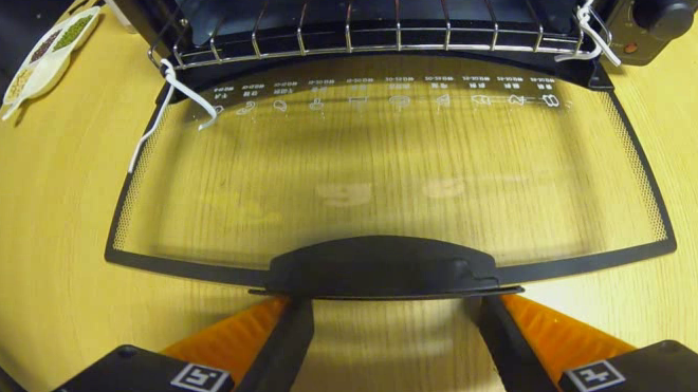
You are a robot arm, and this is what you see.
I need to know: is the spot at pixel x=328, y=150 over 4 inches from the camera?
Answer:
yes
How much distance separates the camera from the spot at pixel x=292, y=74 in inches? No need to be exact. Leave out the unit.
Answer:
8
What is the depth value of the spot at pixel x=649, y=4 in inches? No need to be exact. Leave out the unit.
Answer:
4
